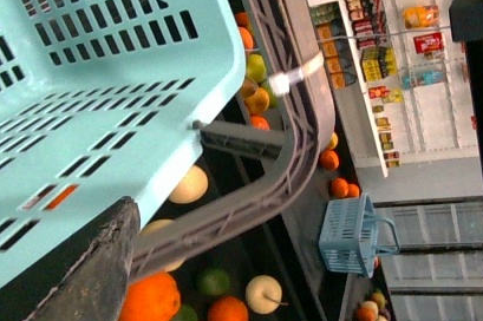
1. my fingertips and the teal basket at column 46, row 40, less than 90cm apart?
a. Yes
b. No
a
